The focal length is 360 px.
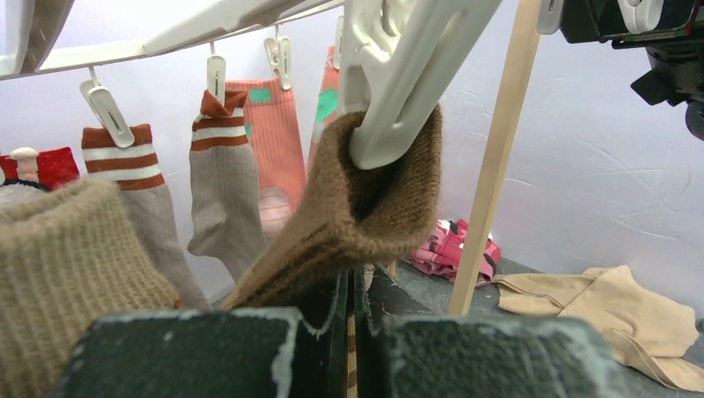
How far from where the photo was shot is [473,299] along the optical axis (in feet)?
2.174

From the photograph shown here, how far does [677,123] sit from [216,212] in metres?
0.713

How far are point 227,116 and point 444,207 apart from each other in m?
0.655

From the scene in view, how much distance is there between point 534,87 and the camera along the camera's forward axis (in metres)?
0.685

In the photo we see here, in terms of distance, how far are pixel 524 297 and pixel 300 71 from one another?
0.595 m

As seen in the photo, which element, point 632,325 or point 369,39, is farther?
point 632,325

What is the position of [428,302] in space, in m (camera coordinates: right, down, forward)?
(0.130, 0.187, 0.654)

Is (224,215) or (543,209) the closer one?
(224,215)

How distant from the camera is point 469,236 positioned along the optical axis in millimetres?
445

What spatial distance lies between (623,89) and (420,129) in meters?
0.714

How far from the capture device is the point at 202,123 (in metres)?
0.343

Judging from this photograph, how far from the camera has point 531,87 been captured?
688 millimetres

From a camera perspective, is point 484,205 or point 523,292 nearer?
point 484,205

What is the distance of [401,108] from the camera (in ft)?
0.219

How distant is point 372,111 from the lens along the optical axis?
0.067 meters

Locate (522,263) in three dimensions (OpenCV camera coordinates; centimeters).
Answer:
(37.6, 14.4, 81.4)

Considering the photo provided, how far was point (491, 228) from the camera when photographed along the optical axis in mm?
833

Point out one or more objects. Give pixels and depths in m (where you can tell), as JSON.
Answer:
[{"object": "wooden post", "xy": [499, 158], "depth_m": 0.381}, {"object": "beige cloth", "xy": [614, 307], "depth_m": 0.575}, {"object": "tan ribbed sock", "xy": [66, 274]}, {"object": "brown sock", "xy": [366, 207]}, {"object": "white clip", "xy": [389, 99], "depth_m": 0.065}, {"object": "pink camouflage cloth", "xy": [452, 249], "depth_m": 0.731}]
